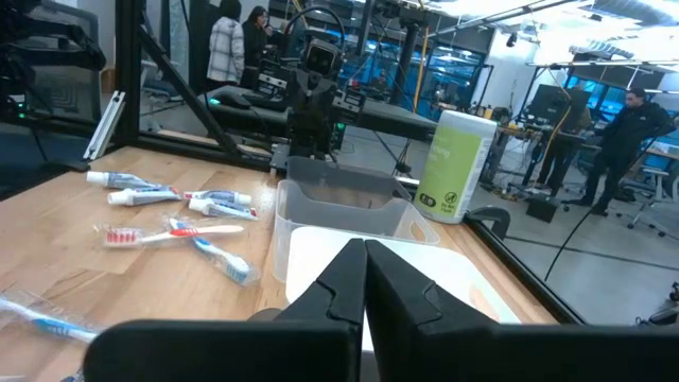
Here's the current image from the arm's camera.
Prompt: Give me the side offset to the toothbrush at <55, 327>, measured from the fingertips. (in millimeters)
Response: 225 mm to the left

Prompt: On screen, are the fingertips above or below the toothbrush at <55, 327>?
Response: above

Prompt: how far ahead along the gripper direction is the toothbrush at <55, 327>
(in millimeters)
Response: 107 mm

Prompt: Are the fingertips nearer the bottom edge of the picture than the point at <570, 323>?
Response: no

